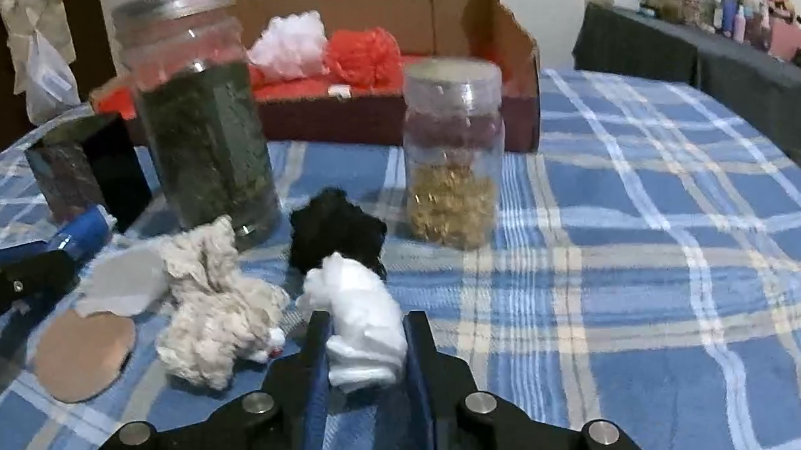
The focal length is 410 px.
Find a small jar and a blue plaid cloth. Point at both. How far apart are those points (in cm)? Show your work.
Small jar: at (454, 126), depth ~ 14.8 cm
Blue plaid cloth: at (666, 280), depth ~ 13.6 cm
Gap in the image plane ~ 11.1 cm
Depth gap = 14.8 - 13.6 = 1.2 cm
Total distance = sqrt(gap in the image plane**2 + depth gap**2) = sqrt(11.1**2 + 1.2**2) = 11.2 cm
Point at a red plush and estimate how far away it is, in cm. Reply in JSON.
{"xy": [362, 60], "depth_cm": 36.6}
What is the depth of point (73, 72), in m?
1.21
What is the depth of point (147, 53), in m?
0.14
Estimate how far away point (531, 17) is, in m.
1.10
